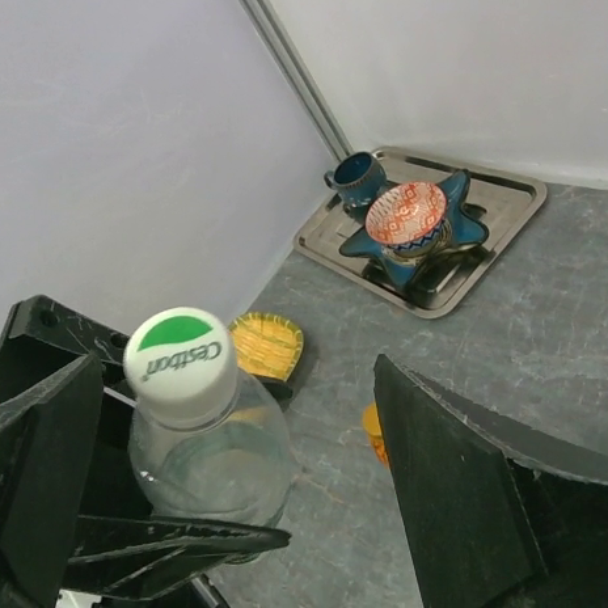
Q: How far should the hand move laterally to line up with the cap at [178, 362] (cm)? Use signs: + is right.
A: -1.7
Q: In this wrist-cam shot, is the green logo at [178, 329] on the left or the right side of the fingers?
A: left
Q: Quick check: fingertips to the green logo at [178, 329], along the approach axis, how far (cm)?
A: 1.0
